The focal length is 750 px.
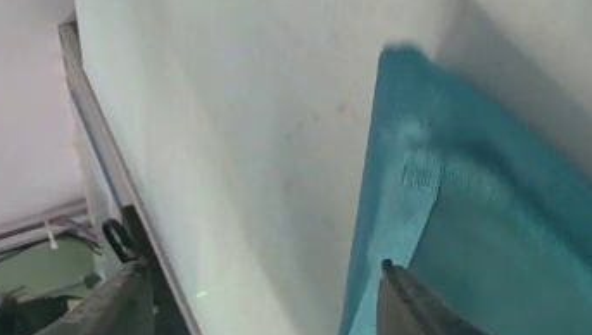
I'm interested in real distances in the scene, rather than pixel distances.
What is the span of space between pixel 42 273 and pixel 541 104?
831mm

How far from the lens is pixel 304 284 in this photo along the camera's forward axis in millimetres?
290

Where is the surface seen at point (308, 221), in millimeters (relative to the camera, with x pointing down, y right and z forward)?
(20, 4, 269)

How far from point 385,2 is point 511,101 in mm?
47

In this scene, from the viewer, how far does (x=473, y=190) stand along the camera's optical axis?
0.484 feet

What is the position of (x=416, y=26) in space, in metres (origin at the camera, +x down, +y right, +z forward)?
(-0.032, 0.027, 0.172)

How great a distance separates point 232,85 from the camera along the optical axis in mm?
303

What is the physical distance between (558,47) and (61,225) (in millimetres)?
840

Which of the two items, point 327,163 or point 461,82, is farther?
point 327,163

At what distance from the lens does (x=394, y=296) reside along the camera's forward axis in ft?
0.408

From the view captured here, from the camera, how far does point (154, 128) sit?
0.462 metres

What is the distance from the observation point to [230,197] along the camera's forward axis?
0.350 metres

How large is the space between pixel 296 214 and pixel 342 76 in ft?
0.264

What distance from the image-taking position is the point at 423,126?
15.6cm

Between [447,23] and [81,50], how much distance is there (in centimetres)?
51.9

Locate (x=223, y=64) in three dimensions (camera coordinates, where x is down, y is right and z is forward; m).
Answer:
(-0.042, -0.030, 0.306)

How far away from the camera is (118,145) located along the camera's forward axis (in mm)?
597

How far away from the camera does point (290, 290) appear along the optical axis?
1.014 ft

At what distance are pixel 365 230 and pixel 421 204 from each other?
2.7 centimetres
